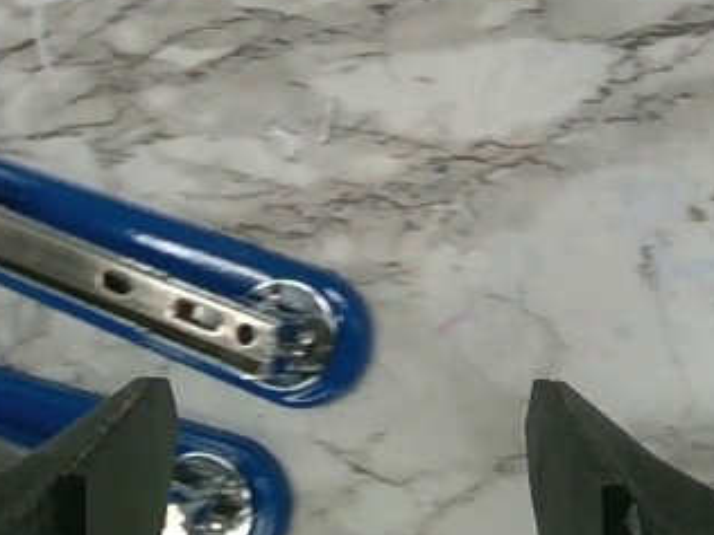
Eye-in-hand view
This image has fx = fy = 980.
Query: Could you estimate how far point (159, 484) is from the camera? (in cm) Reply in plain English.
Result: Point (159, 484) lies at roughly 13.5 centimeters from the camera.
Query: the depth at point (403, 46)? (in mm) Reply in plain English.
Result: Point (403, 46) has a depth from the camera of 254 millimeters.
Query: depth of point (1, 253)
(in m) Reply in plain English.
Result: Point (1, 253) sits 0.257 meters from the camera.
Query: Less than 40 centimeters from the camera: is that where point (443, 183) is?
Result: Yep
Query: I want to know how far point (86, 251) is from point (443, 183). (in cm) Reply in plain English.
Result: The 3D distance between point (86, 251) and point (443, 183) comes to 9.2 centimeters.
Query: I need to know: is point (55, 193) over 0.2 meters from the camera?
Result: Yep
